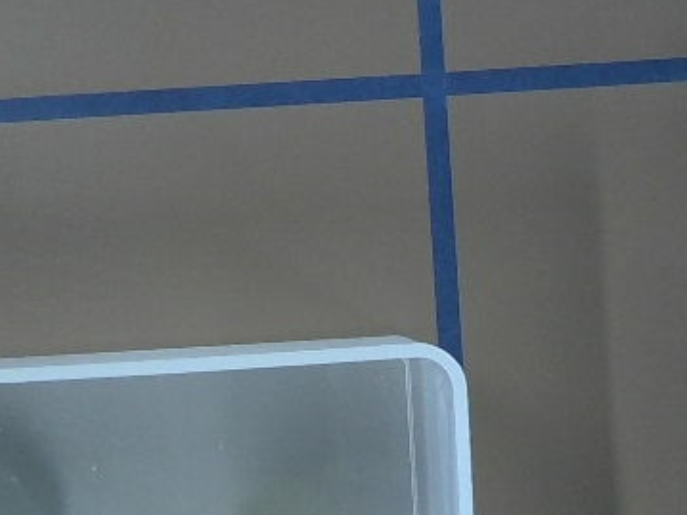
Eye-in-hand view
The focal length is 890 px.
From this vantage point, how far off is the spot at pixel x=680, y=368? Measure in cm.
36.3 centimetres
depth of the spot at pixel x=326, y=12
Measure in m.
0.368 metres
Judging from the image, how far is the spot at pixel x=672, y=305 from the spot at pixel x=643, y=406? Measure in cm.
4.4 centimetres
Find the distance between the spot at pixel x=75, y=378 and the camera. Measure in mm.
374 millimetres
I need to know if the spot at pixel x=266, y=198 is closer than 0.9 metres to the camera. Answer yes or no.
yes
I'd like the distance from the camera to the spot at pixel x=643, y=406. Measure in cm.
36.4 centimetres
